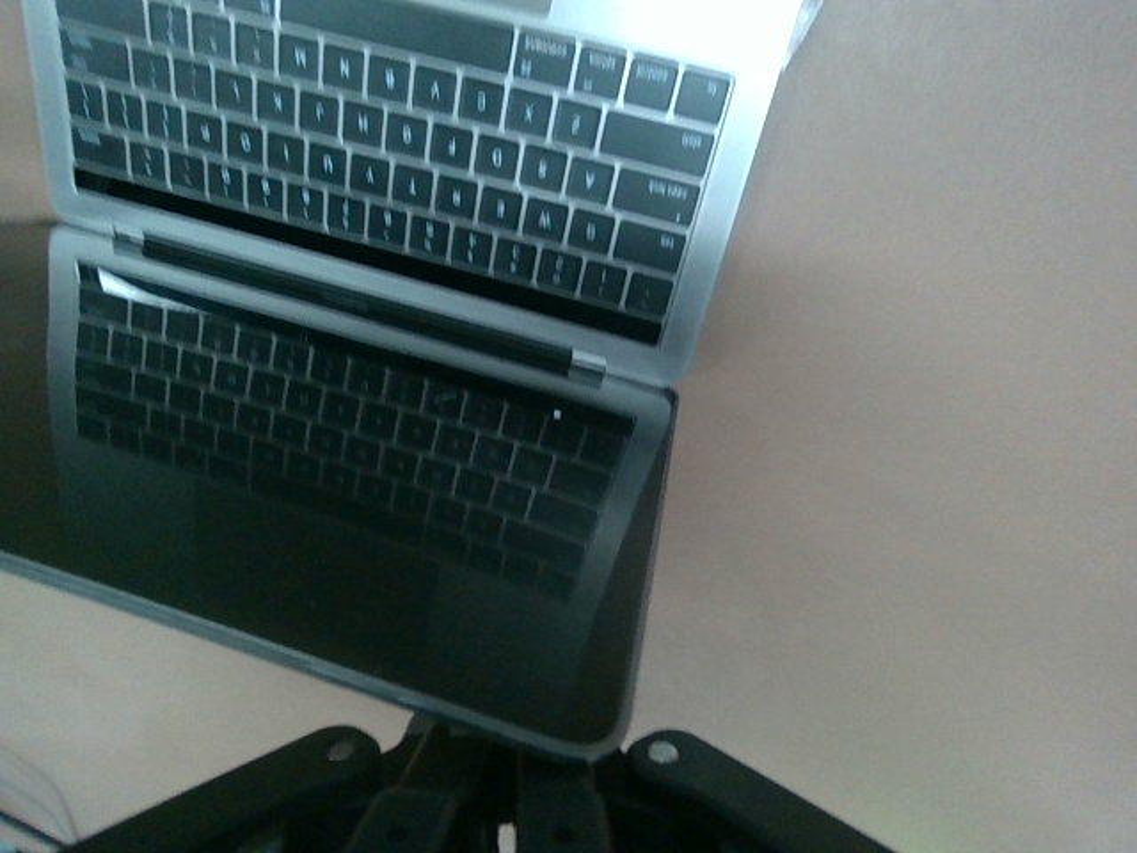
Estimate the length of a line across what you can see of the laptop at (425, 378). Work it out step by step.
Physical size ~ 22.0 cm
Edge pixels: (48, 378), (679, 378)
Apparent size = 679 - 48 = 631 px
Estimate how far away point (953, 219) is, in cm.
25.1
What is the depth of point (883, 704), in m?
0.344
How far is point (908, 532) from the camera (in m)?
0.304
